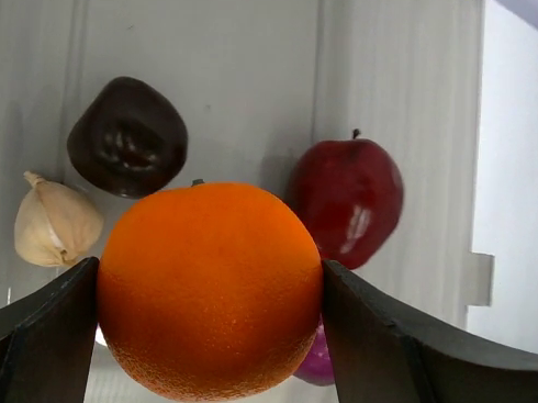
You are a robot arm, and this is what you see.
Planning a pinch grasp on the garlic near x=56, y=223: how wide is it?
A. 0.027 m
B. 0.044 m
B. 0.044 m
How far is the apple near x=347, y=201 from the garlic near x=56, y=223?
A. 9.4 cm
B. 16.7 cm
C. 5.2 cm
B. 16.7 cm
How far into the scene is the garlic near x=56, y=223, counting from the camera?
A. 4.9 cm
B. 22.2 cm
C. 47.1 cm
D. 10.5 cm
B. 22.2 cm
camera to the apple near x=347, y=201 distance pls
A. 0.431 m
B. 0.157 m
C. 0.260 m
C. 0.260 m
